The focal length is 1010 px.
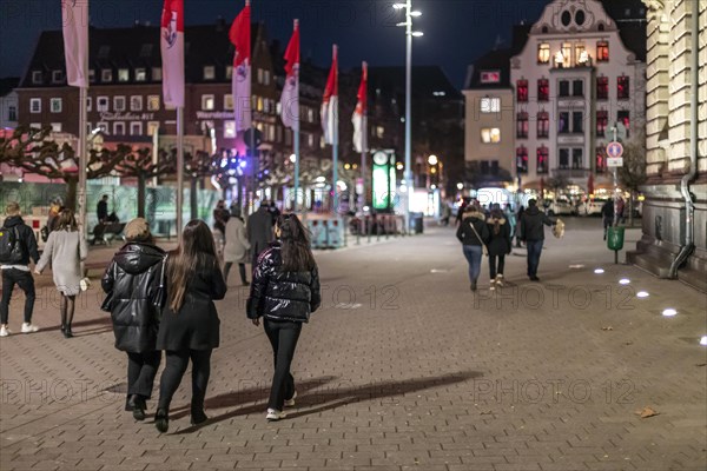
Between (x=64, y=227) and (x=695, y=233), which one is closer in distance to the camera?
(x=64, y=227)

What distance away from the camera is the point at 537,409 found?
8836 mm

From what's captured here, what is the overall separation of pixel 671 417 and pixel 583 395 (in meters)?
1.09

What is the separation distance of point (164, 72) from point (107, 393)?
44.6 ft

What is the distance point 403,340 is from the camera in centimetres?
1295

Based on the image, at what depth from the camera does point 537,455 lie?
728 cm

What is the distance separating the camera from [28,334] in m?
13.5

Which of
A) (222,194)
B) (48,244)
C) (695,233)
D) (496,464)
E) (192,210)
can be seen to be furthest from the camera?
(222,194)

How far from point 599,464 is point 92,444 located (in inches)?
148

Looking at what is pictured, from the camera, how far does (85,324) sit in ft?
47.9

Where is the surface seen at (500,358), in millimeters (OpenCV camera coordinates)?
(1677, 1408, 11516)

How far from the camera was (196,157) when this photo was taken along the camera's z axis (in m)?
49.7

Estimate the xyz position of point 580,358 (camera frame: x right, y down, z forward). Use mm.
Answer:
(2604, 1414, 11562)

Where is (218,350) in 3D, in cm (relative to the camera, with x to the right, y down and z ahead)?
(-164, 140, 1225)

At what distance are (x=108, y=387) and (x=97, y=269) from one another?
48.6 feet

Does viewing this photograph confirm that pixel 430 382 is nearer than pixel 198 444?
No

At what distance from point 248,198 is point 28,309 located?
20.7m

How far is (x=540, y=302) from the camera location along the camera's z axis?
17.2 metres

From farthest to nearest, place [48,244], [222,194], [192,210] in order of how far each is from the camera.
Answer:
[222,194] → [192,210] → [48,244]

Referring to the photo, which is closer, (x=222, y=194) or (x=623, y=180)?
(x=222, y=194)

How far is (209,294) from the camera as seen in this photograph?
7.98m

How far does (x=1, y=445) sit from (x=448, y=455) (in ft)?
11.2

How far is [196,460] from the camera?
715cm
